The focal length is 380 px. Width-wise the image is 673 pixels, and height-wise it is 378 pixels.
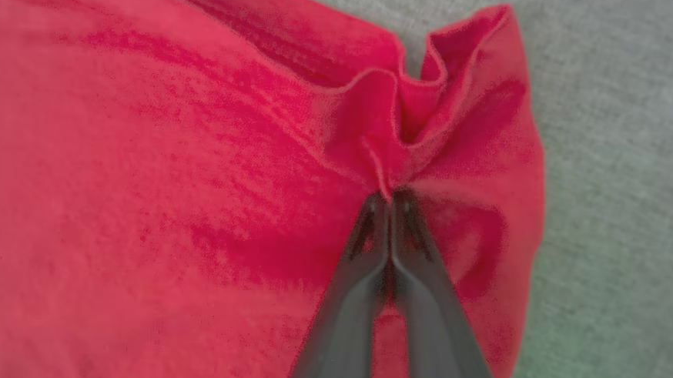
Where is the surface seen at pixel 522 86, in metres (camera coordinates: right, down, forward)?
(0.043, -0.024, 0.082)

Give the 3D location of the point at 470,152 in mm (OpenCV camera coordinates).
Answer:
(33, -9, 88)

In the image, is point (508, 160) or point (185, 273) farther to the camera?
point (185, 273)

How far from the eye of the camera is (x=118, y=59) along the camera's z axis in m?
0.110

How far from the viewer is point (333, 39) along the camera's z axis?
0.309 ft

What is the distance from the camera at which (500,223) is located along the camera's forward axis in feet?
0.283

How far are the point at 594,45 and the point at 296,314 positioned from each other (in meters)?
0.099

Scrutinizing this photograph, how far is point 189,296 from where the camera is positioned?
0.111 meters

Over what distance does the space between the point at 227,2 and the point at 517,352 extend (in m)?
0.115

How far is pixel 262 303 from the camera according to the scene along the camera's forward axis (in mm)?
105

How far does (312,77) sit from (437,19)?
34 mm

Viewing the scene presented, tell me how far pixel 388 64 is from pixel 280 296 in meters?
0.067

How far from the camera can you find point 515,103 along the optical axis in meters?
0.083

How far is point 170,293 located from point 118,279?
0.65 inches

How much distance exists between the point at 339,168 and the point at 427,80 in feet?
0.102

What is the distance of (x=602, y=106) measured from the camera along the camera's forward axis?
0.254ft

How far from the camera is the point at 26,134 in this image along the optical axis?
0.387 ft

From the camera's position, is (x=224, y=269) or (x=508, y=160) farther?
(x=224, y=269)

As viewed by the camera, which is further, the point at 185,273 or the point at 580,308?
the point at 185,273

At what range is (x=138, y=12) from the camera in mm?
104

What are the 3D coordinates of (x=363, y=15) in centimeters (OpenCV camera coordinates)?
(0.6, -4.2, 8.9)
